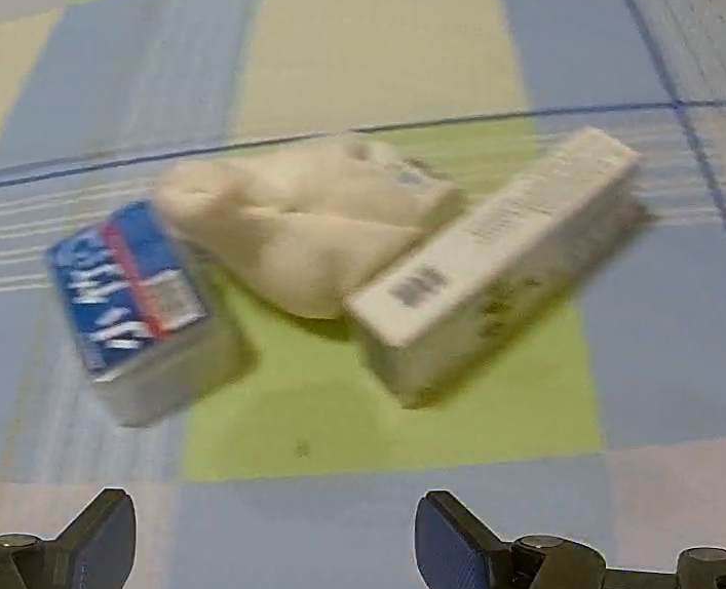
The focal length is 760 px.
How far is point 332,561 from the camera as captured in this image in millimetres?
244

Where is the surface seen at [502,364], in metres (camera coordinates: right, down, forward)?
(0.052, 0.026, 0.283)

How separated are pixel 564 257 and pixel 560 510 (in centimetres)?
9.6

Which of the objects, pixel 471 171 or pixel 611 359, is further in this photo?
pixel 471 171

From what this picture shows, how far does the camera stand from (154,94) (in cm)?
40.9

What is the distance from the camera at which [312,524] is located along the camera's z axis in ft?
0.831

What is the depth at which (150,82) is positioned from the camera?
41.8 centimetres

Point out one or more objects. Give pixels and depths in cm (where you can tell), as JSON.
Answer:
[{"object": "crumpled white cloth", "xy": [314, 220], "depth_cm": 26.5}, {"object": "long white carton", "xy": [494, 271], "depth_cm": 26.1}, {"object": "blue-labelled clear pack", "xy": [147, 322]}]

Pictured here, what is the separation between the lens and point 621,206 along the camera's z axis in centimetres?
29.7

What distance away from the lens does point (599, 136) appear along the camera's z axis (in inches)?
11.58

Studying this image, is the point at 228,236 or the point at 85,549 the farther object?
the point at 228,236

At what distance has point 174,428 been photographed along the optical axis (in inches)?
11.11

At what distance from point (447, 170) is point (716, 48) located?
181 millimetres

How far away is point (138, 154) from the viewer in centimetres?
38.1

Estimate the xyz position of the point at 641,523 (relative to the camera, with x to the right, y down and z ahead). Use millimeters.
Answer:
(95, 75, 238)

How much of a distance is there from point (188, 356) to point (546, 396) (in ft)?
0.434

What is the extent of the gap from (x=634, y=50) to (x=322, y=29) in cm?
17.6
